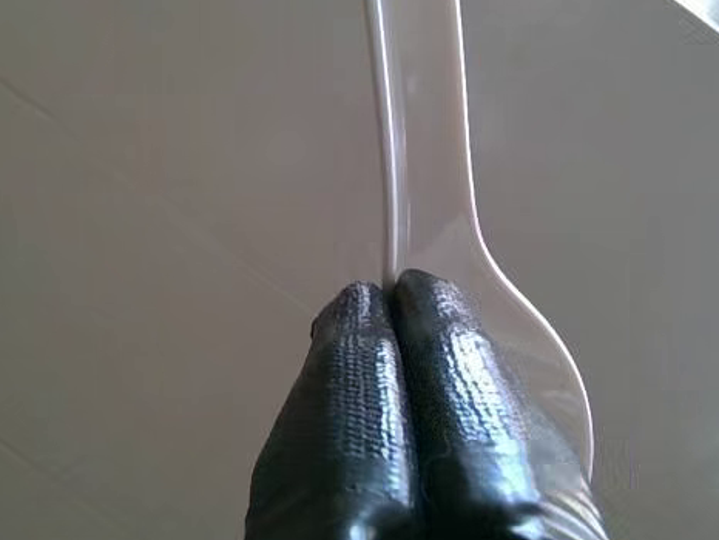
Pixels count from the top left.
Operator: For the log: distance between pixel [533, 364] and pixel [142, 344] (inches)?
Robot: 13.7 inches
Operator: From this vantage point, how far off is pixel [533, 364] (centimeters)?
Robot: 12.1 centimeters
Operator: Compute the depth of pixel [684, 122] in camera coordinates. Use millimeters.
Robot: 321 millimeters
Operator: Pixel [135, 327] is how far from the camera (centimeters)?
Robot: 41.6 centimeters
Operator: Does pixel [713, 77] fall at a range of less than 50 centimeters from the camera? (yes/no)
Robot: yes
